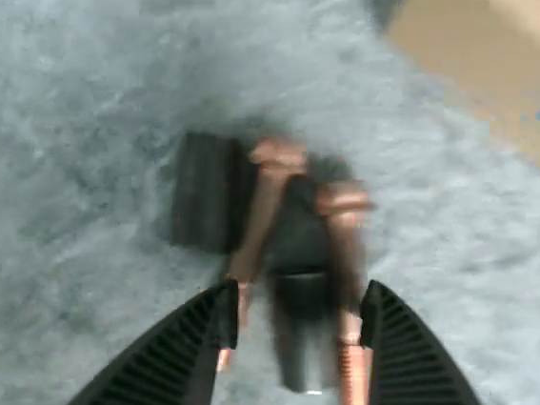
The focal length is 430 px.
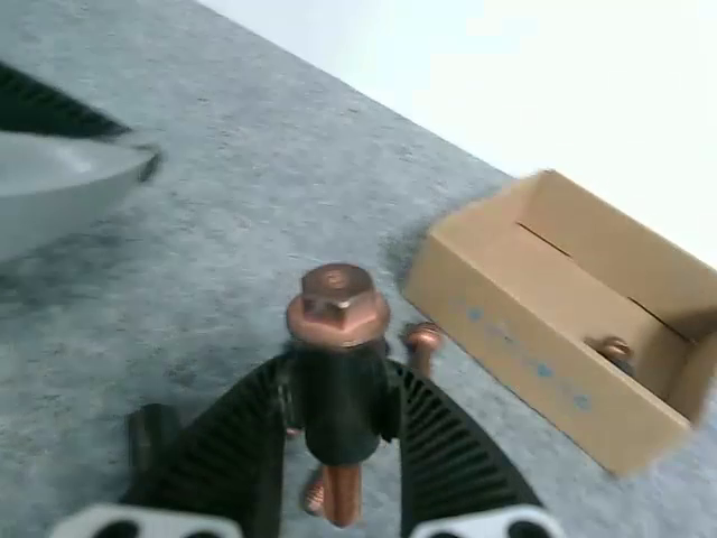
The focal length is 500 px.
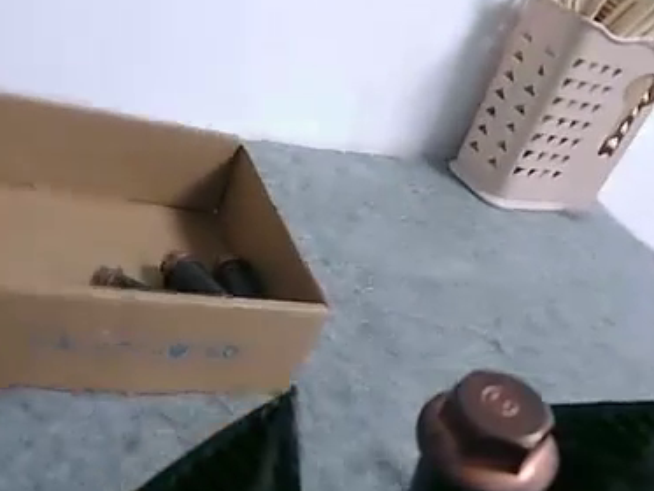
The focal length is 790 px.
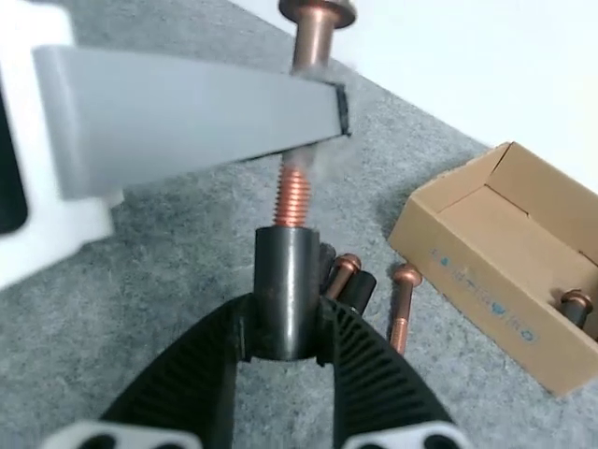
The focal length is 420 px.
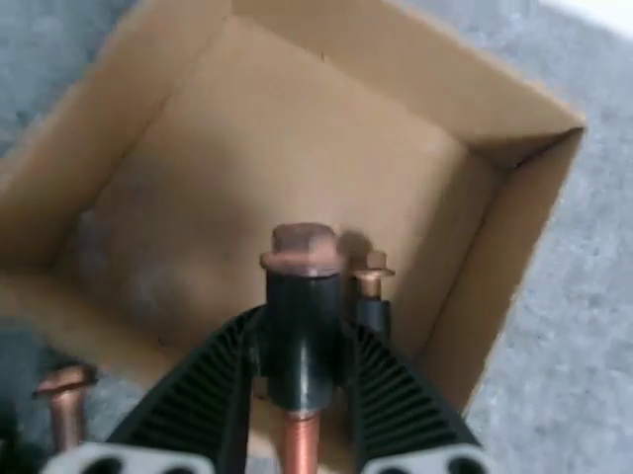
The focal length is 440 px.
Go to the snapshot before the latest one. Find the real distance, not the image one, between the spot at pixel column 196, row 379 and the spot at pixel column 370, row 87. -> Roughly 499mm in a straight line.
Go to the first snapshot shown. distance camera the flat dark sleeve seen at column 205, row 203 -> Around 123mm.
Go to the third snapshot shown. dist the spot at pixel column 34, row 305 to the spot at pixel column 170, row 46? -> The distance is about 282mm.
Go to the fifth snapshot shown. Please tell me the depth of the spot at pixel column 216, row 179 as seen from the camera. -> Its depth is about 197mm.
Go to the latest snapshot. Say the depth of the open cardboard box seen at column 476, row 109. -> Roughly 192mm.
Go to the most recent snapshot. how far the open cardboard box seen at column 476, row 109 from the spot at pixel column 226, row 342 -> Somewhere around 146mm.
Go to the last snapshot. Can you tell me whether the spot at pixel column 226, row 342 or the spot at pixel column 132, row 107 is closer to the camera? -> Should be the spot at pixel column 226, row 342.
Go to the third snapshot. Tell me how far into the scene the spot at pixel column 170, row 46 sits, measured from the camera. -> Maybe 515mm.
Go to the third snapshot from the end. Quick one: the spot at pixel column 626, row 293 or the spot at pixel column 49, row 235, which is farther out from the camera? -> The spot at pixel column 626, row 293, it's more distant.
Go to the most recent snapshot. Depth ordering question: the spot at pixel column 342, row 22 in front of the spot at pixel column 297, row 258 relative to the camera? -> no
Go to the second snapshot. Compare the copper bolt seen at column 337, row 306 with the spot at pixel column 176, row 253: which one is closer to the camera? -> Pretty sure it's the copper bolt seen at column 337, row 306.
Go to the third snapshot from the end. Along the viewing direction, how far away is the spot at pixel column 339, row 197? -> Depth: 476mm.
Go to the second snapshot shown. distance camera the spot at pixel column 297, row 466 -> It's roughly 205mm from the lens.
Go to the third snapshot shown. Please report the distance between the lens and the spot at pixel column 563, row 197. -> I'd say 641mm.
